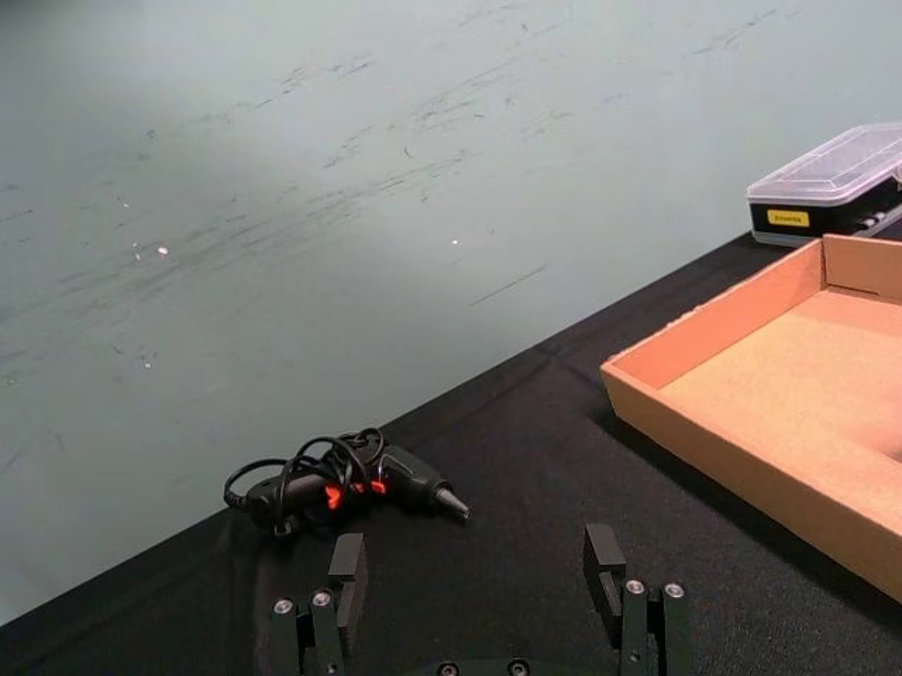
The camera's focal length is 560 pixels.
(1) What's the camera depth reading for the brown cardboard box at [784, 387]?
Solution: about 32.8cm
